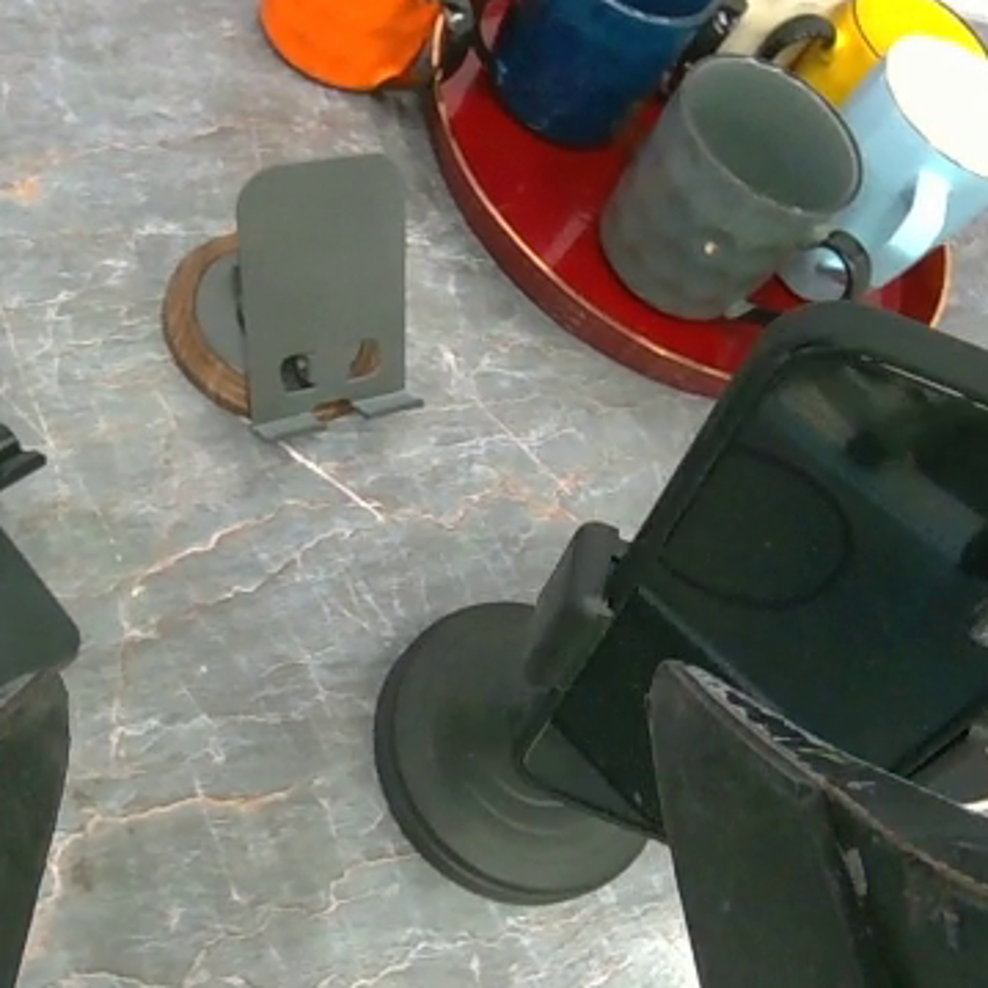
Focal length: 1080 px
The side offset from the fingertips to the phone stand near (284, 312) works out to 29 mm left.
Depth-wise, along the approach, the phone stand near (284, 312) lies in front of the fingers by 240 mm.
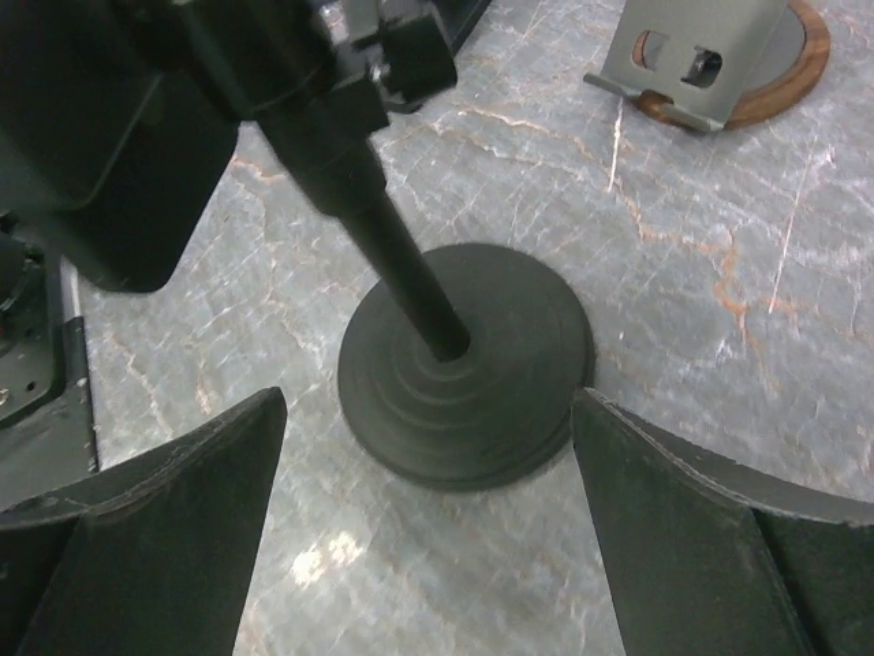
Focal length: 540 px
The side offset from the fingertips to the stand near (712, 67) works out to 126 mm right.
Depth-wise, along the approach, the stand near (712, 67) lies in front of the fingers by 158 mm.
